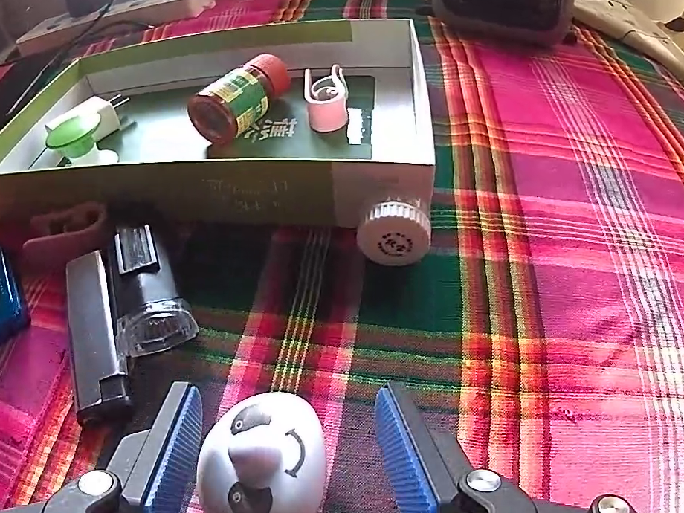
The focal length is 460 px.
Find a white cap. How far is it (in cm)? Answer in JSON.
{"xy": [392, 231], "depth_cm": 15.7}
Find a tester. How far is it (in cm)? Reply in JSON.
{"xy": [4, 308], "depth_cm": 17.3}
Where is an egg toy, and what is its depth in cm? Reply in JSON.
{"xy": [261, 479], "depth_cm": 10.6}
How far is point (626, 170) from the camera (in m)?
0.189
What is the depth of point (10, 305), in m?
0.174
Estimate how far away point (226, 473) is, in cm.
11.1
